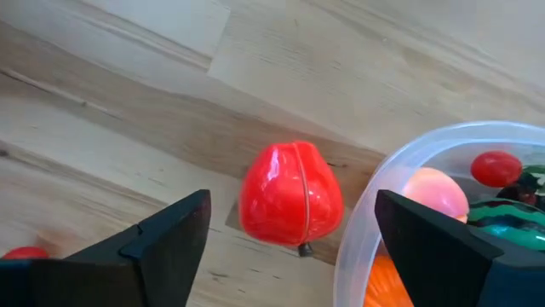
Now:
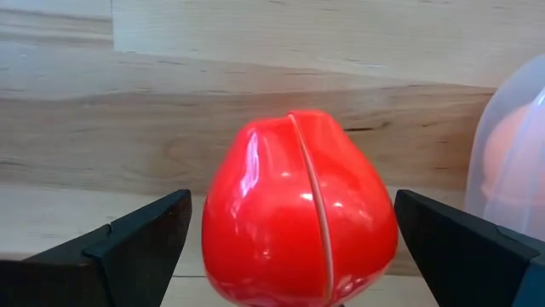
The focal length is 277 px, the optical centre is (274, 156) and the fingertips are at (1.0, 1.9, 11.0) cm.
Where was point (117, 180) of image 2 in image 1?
[177, 148]
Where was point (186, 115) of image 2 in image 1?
[234, 124]
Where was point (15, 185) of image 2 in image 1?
[111, 131]
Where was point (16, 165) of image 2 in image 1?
[116, 118]
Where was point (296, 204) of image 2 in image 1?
[294, 191]
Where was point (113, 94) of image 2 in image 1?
[197, 98]
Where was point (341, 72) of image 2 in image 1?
[322, 126]
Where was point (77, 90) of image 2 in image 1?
[176, 89]
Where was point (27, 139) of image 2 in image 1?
[131, 106]
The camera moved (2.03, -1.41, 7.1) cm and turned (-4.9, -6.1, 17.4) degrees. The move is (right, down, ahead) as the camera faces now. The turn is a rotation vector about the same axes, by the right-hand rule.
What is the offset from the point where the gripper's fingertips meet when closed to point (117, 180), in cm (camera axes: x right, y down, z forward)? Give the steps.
In image 1: (177, 148)
Lens distortion: small
With the camera's turn undone = (177, 148) rotated by (4.9, 6.1, -17.4) degrees = (207, 149)
Shift in x = 207 − 117 = 90 px
Pixels from centre = 207 − 274 = -67 px
Depth = (focal length × move right − pixels from centre × move ahead) / shift = (277 × 2.03 − (-67) × 7.1) / 90 = (562.31 − (-475.7)) / 90 = 1038.01 / 90 = 11.5 cm
Right of the camera = (x − centre x) × depth / focal length = (117 − 274) × 11.5 / 277 = -6.5 cm
Down from the camera = (y − centre y) × depth / focal length = (180 − 156) × 11.5 / 277 = 1.0 cm
Offset = (right, down, depth) − fingertips = (-6.5, 1.0, 11.5) − (1.0, 1.9, 11.0) = (-7.5, -0.9, 0.5) cm
If I closed now, would that point be between the fingertips? no
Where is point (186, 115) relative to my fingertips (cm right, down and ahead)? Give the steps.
In image 1: (234, 124)
Lens distortion: small
With the camera's turn undone = (234, 124) rotated by (4.9, 6.1, -17.4) degrees = (252, 110)
Shift in x = 252 − 186 = 66 px
Pixels from centre = 252 − 274 = -22 px
Depth = (focal length × move right − pixels from centre × move ahead) / shift = (277 × 2.03 − (-22) × 7.1) / 66 = (562.31 − (-156.2)) / 66 = 718.51 / 66 = 10.9 cm
Right of the camera = (x − centre x) × depth / focal length = (186 − 274) × 10.9 / 277 = -3.5 cm
Down from the camera = (y − centre y) × depth / focal length = (115 − 156) × 10.9 / 277 = -1.6 cm
Offset = (right, down, depth) − fingertips = (-3.5, -1.6, 10.9) − (1.0, 1.9, 11.0) = (-4.5, -3.5, -0.1) cm
If I closed now, would that point be between the fingertips? no
